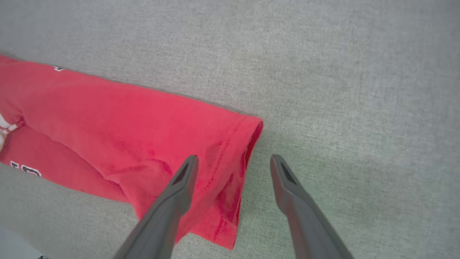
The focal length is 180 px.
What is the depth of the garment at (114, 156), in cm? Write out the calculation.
Real span ~ 11.3 cm
Edges: (105, 197), (132, 85)
Apparent span = sqrt((132 - 105)**2 + (197 - 85)**2) = 115 px
Distance from the camera = focal length * real span / apparent span = 180 * 11.3 / 115 = 17.7 cm
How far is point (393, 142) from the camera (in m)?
0.132
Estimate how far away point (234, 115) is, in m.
0.143
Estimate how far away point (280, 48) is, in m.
0.161
